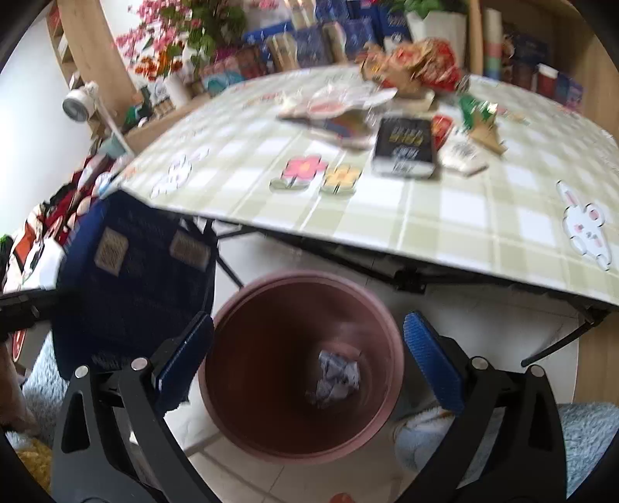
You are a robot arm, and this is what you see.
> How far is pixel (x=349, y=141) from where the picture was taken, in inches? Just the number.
8.6
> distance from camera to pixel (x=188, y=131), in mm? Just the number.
412
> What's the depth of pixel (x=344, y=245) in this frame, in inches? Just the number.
6.0
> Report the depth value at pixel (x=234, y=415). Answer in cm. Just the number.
25.0
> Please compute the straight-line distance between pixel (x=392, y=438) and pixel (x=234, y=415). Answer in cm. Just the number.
36.7
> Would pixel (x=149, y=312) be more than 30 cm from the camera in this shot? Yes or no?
No.
